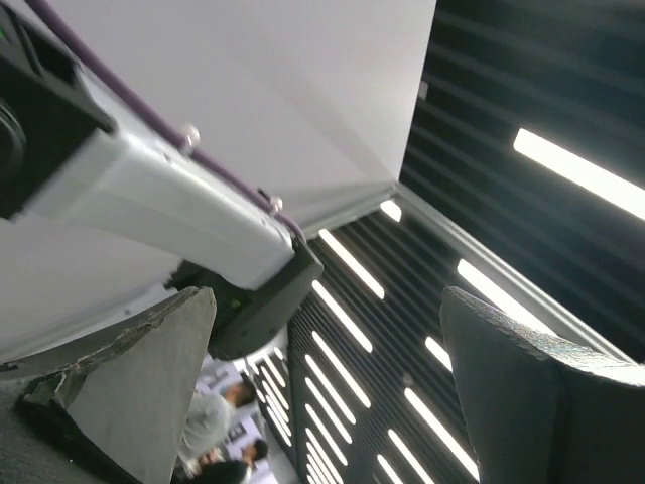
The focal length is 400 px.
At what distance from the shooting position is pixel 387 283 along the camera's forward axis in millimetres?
3261

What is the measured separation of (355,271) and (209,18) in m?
3.12

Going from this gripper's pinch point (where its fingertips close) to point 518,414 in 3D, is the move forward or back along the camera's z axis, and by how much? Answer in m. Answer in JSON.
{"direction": "back", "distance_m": 0.063}

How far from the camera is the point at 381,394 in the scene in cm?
371.9

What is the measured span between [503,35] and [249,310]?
1.79 m

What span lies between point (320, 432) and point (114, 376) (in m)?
4.60

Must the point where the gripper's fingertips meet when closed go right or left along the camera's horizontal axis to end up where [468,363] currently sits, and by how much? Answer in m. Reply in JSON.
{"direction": "right", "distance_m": 0.043}

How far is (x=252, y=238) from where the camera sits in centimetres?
26.8

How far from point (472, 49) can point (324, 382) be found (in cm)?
345.2

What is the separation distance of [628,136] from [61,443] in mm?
1779

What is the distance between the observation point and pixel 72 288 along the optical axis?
60.8cm

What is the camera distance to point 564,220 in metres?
1.76

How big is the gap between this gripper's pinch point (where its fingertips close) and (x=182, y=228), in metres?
0.11

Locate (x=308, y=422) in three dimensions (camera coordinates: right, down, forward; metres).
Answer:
(-0.163, 2.028, 4.512)

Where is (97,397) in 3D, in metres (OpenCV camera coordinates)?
(-0.044, 0.030, 0.077)

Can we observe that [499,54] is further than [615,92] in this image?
Yes

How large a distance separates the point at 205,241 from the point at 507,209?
2046 millimetres

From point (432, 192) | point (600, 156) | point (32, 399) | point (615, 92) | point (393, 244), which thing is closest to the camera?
point (32, 399)

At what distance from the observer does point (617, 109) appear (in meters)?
1.38

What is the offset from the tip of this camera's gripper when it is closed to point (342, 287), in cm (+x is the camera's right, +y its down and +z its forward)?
(18.2, 38.2, 363.0)

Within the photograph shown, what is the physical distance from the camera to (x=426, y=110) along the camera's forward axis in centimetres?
222.6

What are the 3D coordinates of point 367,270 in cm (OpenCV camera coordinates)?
(38.5, 21.6, 344.9)

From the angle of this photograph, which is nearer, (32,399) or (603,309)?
(32,399)

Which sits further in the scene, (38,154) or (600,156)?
(600,156)

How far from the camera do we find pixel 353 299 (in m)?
3.71

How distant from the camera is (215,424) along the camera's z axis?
2388 millimetres

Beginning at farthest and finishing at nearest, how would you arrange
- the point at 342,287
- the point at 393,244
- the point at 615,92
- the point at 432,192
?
the point at 342,287, the point at 393,244, the point at 432,192, the point at 615,92
